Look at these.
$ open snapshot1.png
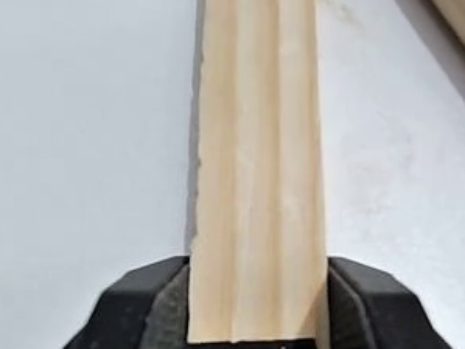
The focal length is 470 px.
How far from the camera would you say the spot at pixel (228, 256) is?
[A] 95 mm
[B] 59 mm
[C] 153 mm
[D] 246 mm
A
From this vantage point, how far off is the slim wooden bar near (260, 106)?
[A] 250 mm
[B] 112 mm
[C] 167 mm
B
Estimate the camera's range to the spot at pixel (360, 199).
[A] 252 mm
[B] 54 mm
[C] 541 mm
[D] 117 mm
D
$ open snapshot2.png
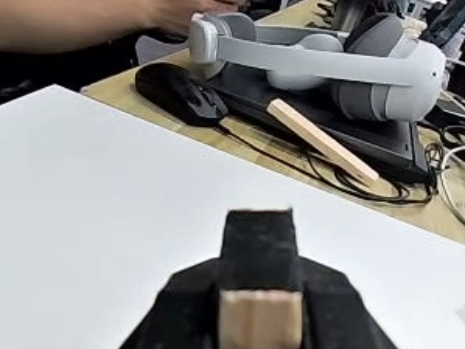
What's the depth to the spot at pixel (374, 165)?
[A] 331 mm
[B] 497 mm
B
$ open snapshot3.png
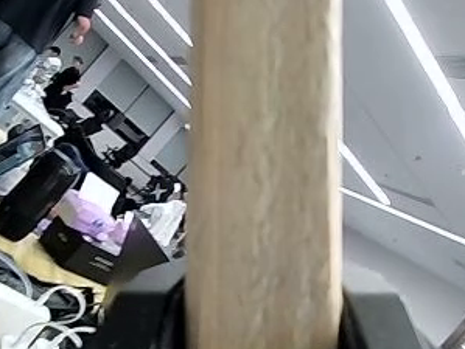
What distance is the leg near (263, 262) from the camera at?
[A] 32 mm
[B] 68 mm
B
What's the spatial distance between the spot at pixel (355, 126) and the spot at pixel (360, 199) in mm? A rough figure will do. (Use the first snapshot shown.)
21 mm.
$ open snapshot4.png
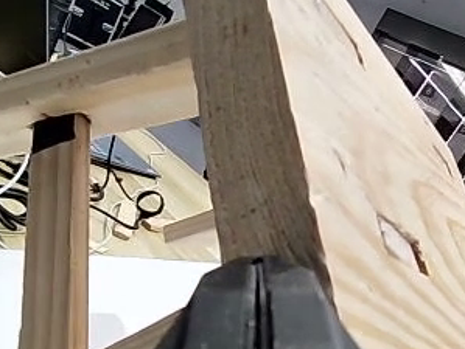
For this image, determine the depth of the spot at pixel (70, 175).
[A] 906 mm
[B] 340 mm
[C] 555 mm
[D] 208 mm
D
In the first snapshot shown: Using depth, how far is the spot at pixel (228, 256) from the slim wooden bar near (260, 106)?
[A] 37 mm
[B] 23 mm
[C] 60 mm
A
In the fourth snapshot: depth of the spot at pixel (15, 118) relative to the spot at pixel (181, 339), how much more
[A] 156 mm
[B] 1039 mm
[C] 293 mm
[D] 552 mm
A
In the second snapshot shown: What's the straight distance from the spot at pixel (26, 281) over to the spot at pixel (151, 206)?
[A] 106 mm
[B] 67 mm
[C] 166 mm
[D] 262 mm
A
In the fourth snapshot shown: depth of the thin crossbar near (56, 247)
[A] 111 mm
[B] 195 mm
B
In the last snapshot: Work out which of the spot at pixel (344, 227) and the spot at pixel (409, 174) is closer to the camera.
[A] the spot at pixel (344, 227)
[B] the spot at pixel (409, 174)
A
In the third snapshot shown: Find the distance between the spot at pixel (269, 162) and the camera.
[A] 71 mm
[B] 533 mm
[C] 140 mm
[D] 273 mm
A
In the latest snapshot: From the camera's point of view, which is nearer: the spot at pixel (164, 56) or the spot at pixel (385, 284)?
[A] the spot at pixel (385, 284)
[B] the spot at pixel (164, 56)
A
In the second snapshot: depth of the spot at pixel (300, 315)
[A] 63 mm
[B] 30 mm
A
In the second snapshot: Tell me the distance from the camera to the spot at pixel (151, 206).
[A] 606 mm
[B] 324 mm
B
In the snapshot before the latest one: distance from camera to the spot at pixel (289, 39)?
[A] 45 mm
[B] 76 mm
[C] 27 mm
B
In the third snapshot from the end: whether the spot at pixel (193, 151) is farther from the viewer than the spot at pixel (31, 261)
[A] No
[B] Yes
B
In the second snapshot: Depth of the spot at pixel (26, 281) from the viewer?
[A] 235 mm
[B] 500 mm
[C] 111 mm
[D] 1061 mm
A
